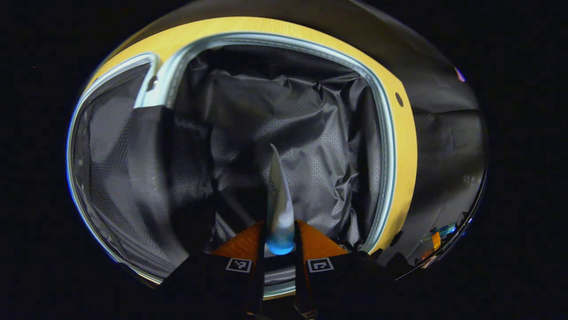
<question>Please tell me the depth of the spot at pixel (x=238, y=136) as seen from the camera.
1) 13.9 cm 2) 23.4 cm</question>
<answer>1) 13.9 cm</answer>
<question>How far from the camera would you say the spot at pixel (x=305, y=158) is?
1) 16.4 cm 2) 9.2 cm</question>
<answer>1) 16.4 cm</answer>
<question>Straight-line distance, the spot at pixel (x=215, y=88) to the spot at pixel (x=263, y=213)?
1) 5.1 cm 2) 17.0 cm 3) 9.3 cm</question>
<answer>2) 17.0 cm</answer>
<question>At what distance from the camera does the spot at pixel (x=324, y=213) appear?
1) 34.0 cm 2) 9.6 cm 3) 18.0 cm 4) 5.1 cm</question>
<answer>3) 18.0 cm</answer>
